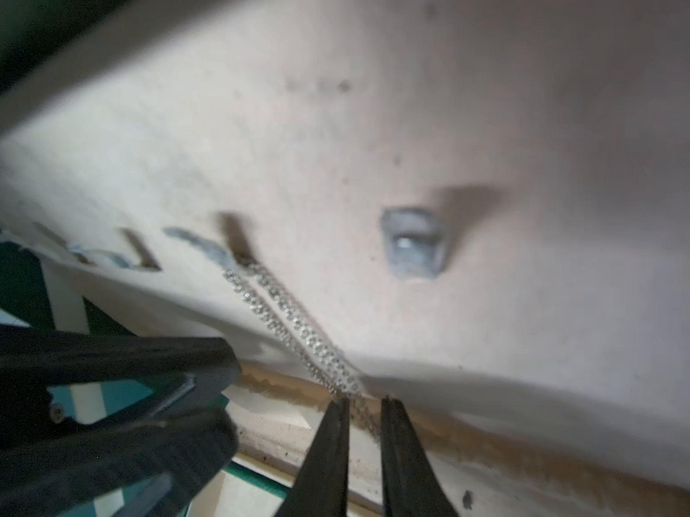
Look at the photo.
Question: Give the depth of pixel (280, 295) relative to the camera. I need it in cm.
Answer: About 8.1 centimeters.

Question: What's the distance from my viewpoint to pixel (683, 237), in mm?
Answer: About 35 millimeters.

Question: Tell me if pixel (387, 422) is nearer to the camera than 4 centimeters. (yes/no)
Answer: No.

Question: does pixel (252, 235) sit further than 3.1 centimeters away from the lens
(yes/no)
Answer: Yes.

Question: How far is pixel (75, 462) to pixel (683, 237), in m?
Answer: About 0.115 meters.

